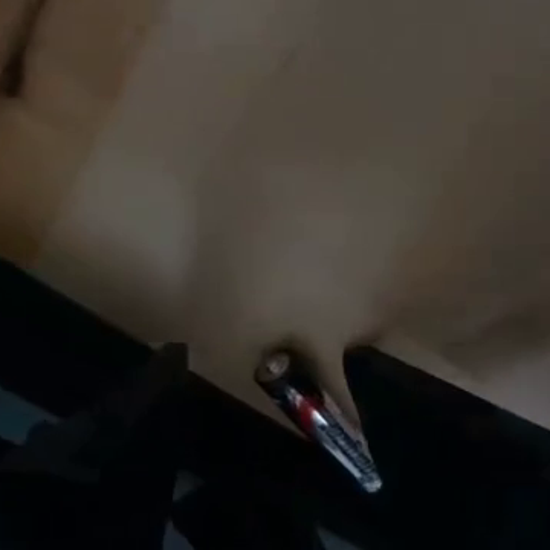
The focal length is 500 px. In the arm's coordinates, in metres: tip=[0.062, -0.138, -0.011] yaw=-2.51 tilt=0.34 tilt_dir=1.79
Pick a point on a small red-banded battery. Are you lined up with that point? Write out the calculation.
Small red-banded battery: at (321, 440)
Where the gripper would land: (270, 366)
Gap right in the picture ~ 0.013 m
Gap up in the picture ~ -0.014 m
Picture right, in the arm's axes = (cos(yaw), sin(yaw)) = (cos(-2.51), sin(-2.51)) = (-0.807, -0.590)
Picture up, in the arm's axes = (-sin(yaw), cos(yaw)) = (0.590, -0.807)
Move = gap right * picture right + gap up * picture up = 0.013 * (-0.807, -0.590) + (-0.014) * (0.590, -0.807) = (-0.019, 0.004) m
Target = tip + move = (0.062, -0.138) + (-0.019, 0.004) = (0.043, -0.134) m
Length of the move = sqrt((-0.019)**2 + 0.004**2) = 0.019 m
Lined up (within 0.02 m)? 0.019 < 0.02, so yes
